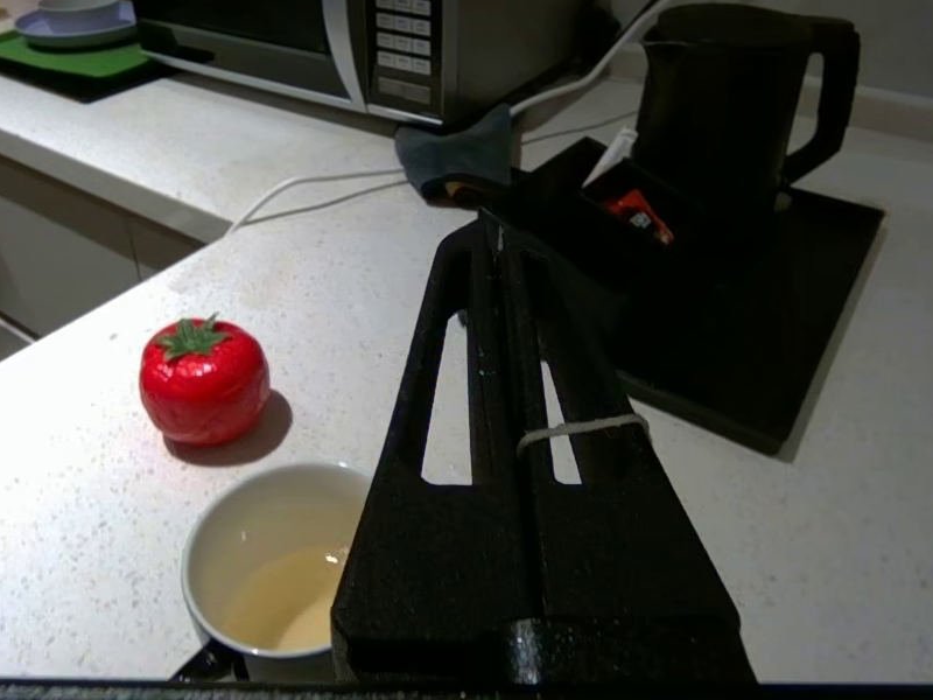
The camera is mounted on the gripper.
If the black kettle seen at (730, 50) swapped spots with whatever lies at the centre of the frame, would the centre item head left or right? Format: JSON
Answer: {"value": "right"}
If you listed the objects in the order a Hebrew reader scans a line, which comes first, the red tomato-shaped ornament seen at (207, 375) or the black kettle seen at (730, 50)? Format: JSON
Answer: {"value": "the black kettle"}
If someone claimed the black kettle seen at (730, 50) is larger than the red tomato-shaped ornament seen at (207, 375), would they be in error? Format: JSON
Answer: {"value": "no"}
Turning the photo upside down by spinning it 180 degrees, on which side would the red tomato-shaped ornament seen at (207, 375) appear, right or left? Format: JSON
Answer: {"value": "right"}
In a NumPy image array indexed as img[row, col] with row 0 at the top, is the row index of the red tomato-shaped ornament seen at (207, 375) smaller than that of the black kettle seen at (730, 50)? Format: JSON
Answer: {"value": "no"}
